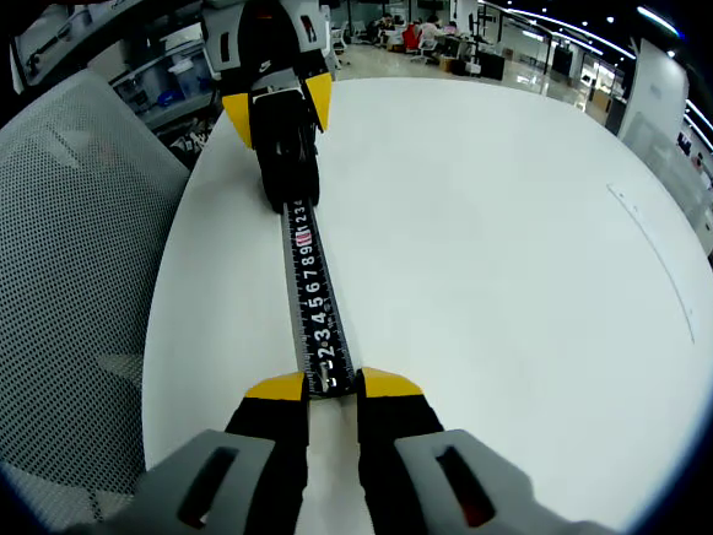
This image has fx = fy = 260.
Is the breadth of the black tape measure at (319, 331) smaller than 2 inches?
yes
